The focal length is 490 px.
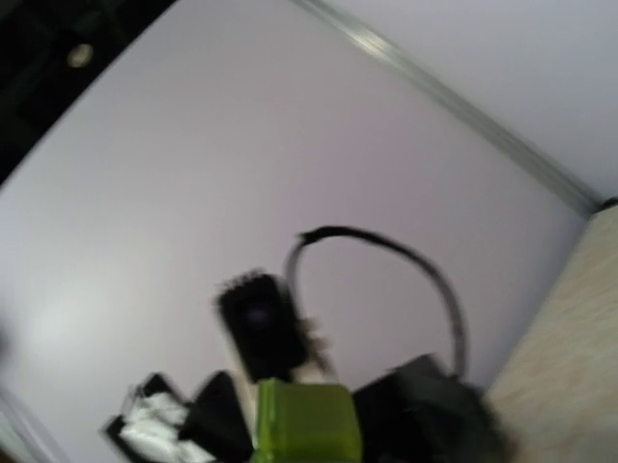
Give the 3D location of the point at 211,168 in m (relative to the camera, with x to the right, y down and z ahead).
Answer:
(-0.169, -0.116, 0.889)

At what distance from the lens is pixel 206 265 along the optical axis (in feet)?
2.81

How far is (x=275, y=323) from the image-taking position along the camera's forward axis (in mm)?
242

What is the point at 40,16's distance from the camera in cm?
237.7

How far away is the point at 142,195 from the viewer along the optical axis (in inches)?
34.37

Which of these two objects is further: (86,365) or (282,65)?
(282,65)

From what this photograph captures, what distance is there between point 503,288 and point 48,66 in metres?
2.52

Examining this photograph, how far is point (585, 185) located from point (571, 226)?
85mm

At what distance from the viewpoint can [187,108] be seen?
0.91 m

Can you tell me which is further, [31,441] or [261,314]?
[31,441]

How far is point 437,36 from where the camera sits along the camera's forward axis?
818 millimetres

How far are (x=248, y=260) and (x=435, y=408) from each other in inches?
26.47

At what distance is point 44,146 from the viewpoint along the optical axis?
2.873 ft

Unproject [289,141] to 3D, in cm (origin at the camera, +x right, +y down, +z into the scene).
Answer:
(-2.8, -16.8, 90.8)

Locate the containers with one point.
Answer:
(304, 422)

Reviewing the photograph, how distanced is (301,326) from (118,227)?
0.70 metres

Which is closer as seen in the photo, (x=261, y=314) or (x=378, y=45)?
(x=261, y=314)

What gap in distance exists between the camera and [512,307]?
869 millimetres
